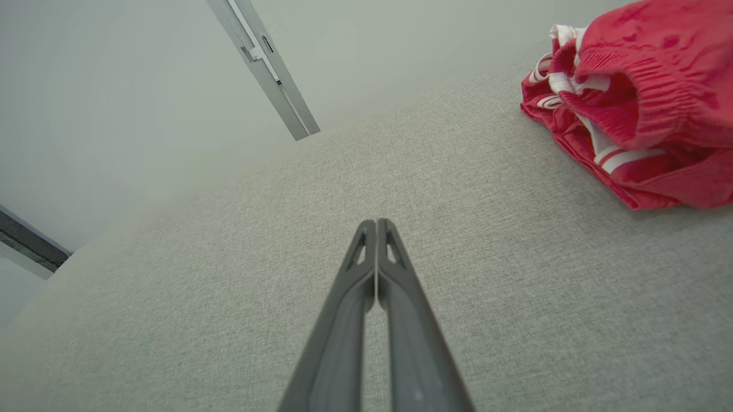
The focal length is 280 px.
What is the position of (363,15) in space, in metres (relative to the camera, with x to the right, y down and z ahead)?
(-0.002, -0.415, 0.607)

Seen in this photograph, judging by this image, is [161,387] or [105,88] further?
[105,88]

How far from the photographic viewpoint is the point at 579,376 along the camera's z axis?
0.129 m

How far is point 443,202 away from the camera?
227 millimetres

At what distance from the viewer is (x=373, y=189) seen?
0.270 meters

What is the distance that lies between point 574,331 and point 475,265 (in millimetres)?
60

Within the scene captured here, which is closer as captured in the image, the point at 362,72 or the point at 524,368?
the point at 524,368

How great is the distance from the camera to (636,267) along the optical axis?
0.148 m

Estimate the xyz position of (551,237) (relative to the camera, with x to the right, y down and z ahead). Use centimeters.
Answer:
(11.8, 2.1, 17.6)

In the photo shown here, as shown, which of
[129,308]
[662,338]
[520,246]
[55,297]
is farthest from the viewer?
[55,297]

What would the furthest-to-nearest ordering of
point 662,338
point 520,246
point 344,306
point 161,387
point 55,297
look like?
point 55,297
point 161,387
point 520,246
point 662,338
point 344,306

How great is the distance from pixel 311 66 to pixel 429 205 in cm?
57.9

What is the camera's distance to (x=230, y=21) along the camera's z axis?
1.973ft

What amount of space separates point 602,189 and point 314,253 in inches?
8.49

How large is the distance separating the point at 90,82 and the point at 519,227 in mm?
951

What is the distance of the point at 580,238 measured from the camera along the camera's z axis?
0.554 feet

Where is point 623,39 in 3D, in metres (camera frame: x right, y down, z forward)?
(0.148, -0.095, 0.153)

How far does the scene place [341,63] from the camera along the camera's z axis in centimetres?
66.9

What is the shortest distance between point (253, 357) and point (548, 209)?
228mm

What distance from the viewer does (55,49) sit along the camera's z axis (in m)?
0.597

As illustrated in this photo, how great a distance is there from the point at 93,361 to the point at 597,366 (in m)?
0.396

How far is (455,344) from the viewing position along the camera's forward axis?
0.157 meters
